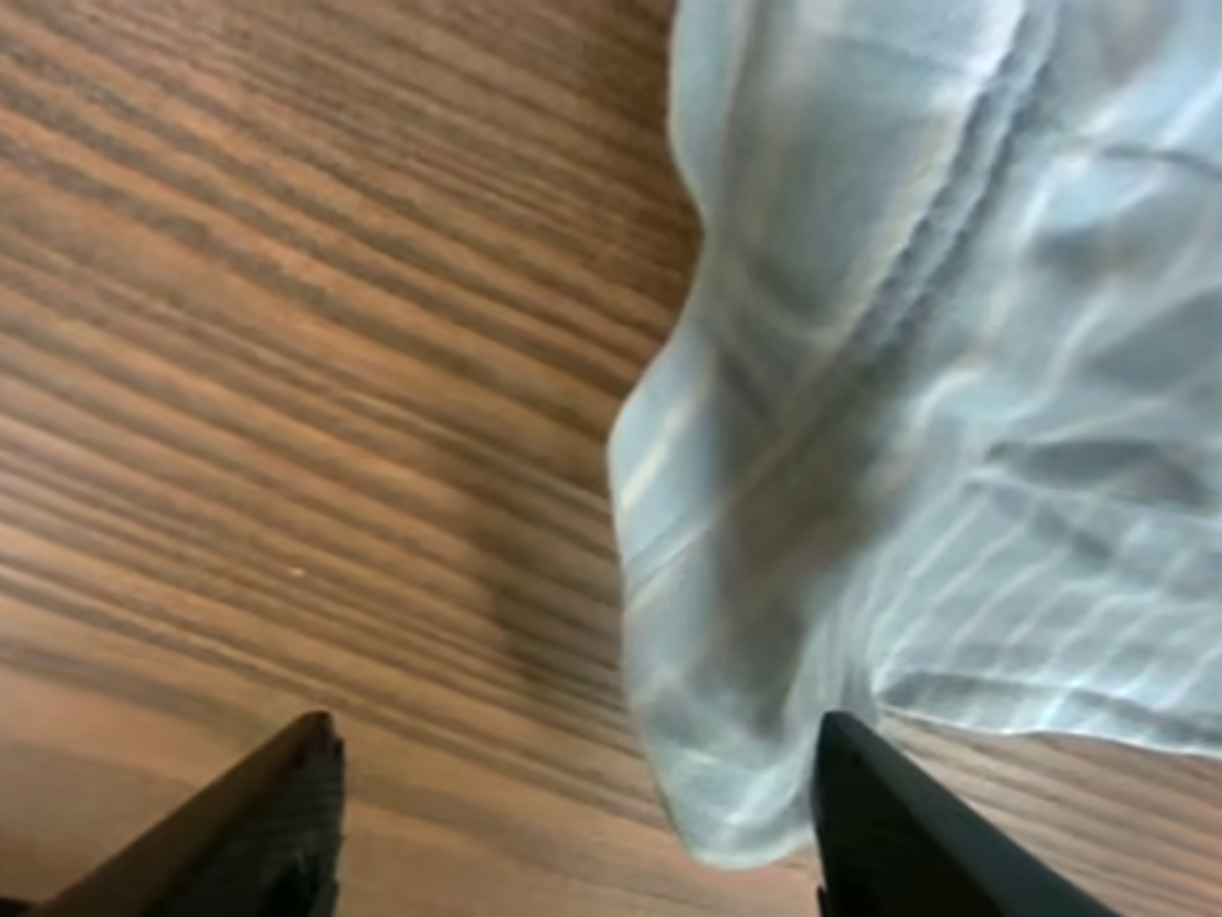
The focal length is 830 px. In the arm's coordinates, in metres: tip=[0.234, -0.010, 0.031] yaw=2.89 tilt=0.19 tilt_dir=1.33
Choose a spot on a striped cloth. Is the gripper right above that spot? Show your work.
Striped cloth: pixel (1004, 436)
Where the gripper would land: (579, 503)
Error right in the picture ≈ 0.058 m
Error up in the picture ≈ 0.021 m
Picture right, in the arm's axes = (cos(yaw), sin(yaw)) = (cos(2.89), sin(2.89)) = (-0.969, 0.249)
Picture up, in the arm's axes = (-sin(yaw), cos(yaw)) = (-0.249, -0.969)
Move = error right * picture right + error up * picture up = 0.058 * (-0.969, 0.249) + 0.021 * (-0.249, -0.969) = (-0.061, -0.006) m
Goal = tip + move = (0.234, -0.010) + (-0.061, -0.006) = (0.173, -0.016) m
Length of the move = sqrt((-0.061)^2 + (-0.006)^2) = 0.061 m
Lined up (within 0.02 m)? 0.061 >= 0.02, so no
